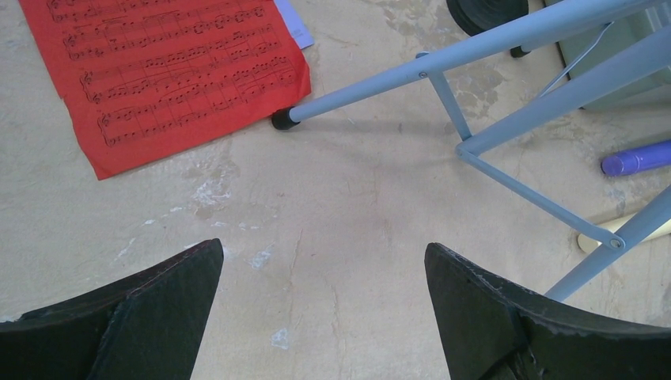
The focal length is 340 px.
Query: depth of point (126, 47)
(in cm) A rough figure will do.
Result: 30
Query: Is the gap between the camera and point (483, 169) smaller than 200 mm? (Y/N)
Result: N.
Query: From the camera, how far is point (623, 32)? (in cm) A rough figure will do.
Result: 36
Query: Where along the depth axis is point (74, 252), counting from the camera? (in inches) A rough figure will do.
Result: 10
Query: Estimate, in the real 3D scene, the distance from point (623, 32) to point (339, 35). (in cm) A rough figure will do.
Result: 30
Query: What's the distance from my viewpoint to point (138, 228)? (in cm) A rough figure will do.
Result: 28
